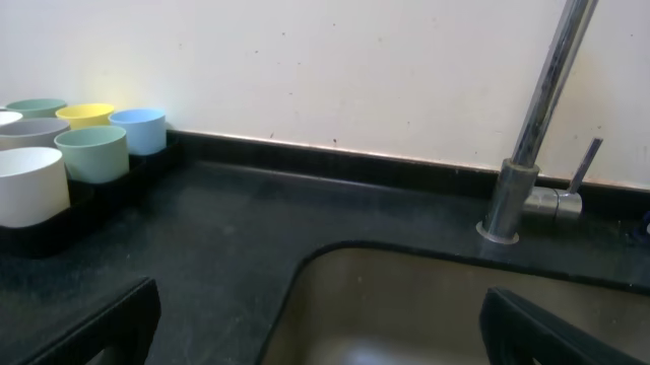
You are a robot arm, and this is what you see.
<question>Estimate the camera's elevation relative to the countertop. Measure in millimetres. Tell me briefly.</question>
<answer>The lens's height over the countertop is 238 mm.</answer>
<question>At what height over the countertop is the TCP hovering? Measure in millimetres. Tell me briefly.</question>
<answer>The tool tip's height over the countertop is 162 mm.</answer>
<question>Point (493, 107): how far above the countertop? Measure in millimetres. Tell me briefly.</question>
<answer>Point (493, 107) is 124 mm above the countertop.</answer>
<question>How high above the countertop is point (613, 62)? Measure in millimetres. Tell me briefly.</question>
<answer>Measured up from the countertop, point (613, 62) is at 187 mm.</answer>
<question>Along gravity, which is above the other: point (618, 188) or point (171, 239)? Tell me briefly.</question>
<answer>Of point (618, 188) and point (171, 239), point (618, 188) is higher.</answer>
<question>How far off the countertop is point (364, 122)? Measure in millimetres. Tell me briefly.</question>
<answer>Point (364, 122) is 87 mm above the countertop.</answer>
